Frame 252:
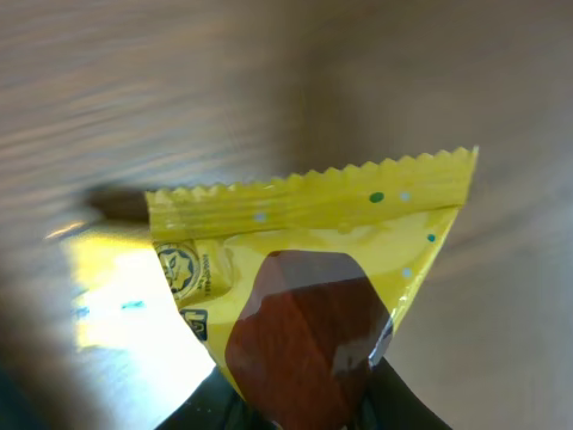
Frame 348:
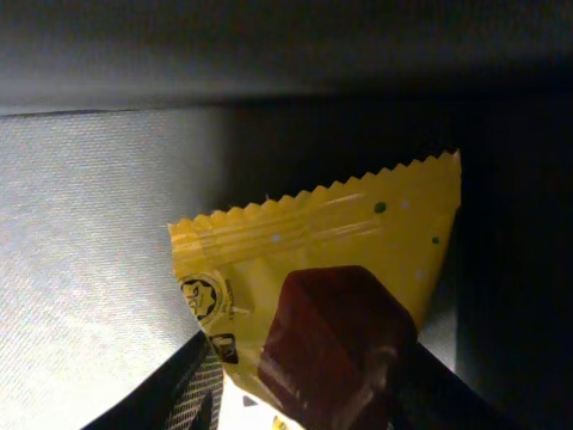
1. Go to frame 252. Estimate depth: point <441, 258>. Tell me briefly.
Roughly 7.4 in from the viewpoint.
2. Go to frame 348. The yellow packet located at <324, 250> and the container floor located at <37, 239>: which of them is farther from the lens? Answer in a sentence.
That would be the container floor.
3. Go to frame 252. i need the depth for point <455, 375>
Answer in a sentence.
I'd say 8.4 in.
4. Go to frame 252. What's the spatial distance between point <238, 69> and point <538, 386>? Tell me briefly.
Straight line: 9.3 in.
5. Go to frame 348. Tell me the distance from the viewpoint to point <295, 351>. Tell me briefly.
2.8 in or so.
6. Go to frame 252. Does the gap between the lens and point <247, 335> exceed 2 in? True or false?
true
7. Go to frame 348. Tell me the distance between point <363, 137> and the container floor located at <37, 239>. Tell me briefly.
Straight line: 3.3 in.
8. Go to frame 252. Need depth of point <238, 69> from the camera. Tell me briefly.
Close to 6.1 in.
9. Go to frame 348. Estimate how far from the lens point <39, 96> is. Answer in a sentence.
It's about 3.3 in away.
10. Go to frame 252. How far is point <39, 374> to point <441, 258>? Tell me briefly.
Looks like 8.4 in.
